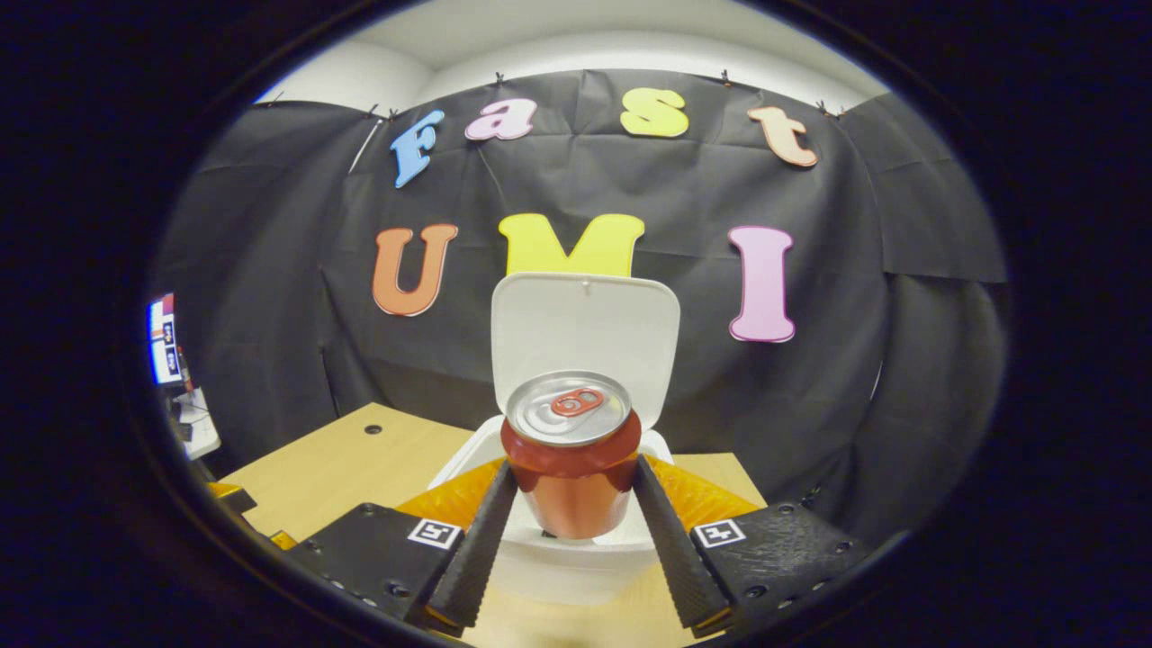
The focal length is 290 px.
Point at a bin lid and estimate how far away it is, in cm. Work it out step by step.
Pixel: (589, 322)
Opposite edges: (491, 336), (673, 357)
Size in pixels = √((673 − 491)² + (357 − 336)²) = 183 px
Real size ≈ 19.0 cm
Depth = focal length × real size ÷ size in pixels = 290 × 19.0 ÷ 183 = 30.1 cm
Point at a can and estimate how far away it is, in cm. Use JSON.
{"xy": [570, 433], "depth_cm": 10.2}
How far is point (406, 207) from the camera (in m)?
0.694
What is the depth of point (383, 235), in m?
0.711
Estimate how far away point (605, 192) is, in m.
0.603
